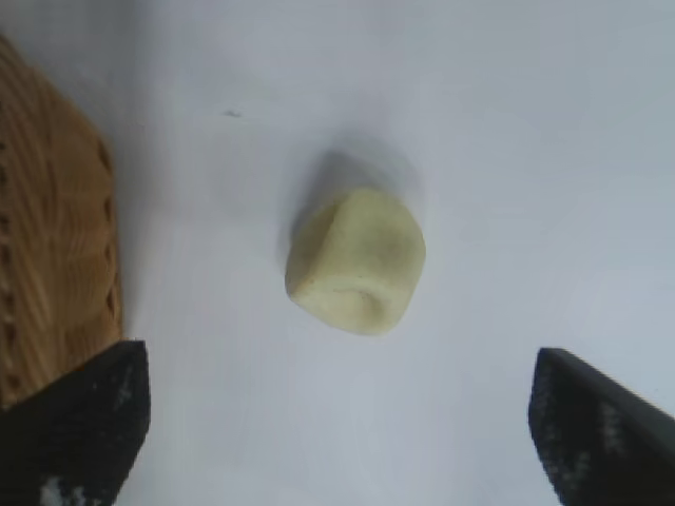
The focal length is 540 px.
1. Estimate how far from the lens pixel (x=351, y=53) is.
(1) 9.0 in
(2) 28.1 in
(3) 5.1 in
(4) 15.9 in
(1)
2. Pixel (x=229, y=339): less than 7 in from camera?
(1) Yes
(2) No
(2)
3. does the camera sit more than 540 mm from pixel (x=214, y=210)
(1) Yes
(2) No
(2)
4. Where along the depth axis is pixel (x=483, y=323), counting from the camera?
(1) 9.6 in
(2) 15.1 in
(1)
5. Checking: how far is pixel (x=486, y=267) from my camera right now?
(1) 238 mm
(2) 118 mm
(1)
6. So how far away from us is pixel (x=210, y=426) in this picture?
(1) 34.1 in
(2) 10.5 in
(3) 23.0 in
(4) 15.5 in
(2)
